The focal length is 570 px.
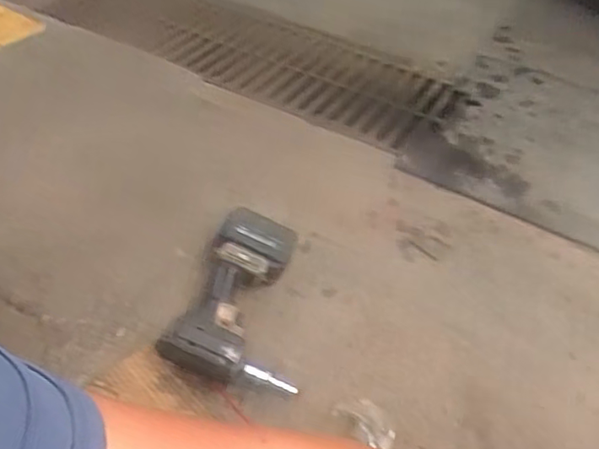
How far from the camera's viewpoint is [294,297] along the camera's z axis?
37.68 inches

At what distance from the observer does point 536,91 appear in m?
1.45

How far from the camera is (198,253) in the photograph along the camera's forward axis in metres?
0.96

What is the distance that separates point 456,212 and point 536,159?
0.27 metres

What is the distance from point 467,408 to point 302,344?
260mm

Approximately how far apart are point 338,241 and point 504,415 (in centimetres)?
40.9

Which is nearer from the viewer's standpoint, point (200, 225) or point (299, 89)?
point (200, 225)

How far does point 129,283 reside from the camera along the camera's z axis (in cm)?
93.2

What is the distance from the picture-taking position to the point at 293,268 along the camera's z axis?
993 mm

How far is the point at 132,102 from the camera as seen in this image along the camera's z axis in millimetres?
1453

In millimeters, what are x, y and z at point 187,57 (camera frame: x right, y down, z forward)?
(-374, -558, 1918)

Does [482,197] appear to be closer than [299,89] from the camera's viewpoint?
Yes

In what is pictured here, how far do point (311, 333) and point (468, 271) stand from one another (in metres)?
0.32

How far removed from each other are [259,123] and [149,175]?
0.28m

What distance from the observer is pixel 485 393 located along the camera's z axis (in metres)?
0.84

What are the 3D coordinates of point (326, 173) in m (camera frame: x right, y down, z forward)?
(0.059, -0.113, 1.265)

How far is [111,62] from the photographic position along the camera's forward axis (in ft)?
5.14

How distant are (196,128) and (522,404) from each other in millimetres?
893

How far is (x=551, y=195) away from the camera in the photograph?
117.0cm

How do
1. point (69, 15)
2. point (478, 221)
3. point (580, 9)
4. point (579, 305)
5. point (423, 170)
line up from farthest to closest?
point (69, 15) > point (580, 9) > point (423, 170) > point (478, 221) > point (579, 305)

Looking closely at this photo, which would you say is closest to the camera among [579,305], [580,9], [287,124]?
[579,305]

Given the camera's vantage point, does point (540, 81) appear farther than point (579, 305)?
Yes

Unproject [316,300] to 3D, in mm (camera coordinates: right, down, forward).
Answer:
(29, 126, 956)
